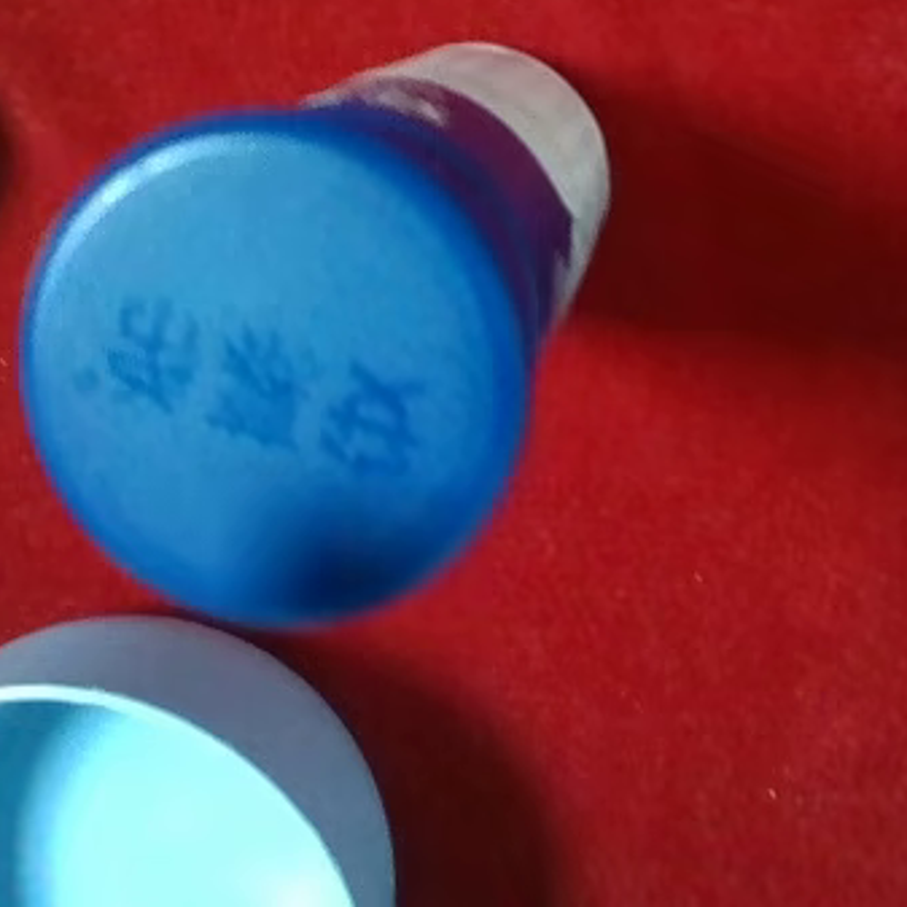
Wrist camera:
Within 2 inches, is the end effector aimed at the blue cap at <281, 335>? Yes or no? Yes
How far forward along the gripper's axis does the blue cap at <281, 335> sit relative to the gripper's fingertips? Approximately 40 millimetres.
